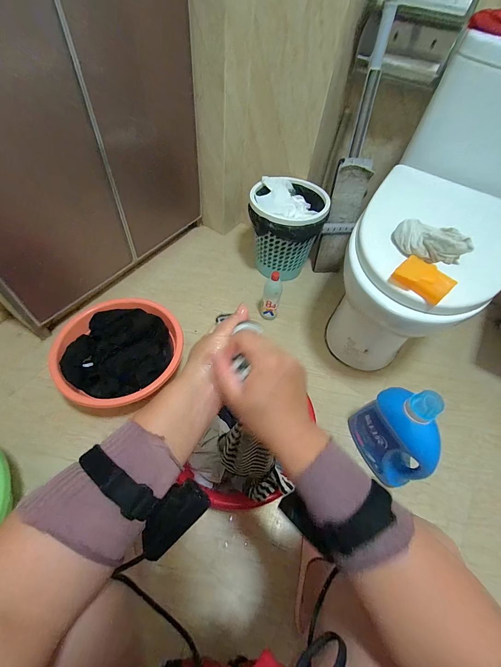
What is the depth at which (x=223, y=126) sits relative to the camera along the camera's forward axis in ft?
3.012

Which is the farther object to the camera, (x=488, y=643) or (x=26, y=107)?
(x=26, y=107)

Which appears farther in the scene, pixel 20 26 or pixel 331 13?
pixel 331 13

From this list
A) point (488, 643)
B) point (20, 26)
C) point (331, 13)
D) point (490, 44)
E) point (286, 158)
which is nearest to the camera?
point (488, 643)

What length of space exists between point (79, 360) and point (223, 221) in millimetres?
784

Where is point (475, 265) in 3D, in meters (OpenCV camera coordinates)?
(0.569, -0.173, 0.725)

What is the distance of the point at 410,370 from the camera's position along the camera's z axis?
3.070 ft

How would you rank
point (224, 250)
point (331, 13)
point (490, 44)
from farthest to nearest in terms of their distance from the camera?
1. point (224, 250)
2. point (331, 13)
3. point (490, 44)

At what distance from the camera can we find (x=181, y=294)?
1076mm

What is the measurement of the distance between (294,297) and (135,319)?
582mm

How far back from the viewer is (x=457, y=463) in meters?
0.804

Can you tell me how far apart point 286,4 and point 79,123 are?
62.1cm

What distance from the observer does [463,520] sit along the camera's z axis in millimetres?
710

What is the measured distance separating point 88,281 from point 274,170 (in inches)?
30.29

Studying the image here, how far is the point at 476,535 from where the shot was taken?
69.8 cm

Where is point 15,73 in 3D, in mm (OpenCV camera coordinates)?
(-483, -536, 590)

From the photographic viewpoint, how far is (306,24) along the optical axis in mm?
740

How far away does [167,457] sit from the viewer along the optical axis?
27.2 centimetres

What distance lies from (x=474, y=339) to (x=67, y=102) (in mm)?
1394

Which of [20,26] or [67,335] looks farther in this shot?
[67,335]

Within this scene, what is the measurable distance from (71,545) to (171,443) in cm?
10.0

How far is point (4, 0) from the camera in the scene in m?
0.508

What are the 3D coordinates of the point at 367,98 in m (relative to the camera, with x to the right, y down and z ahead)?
(0.322, -0.648, 0.791)
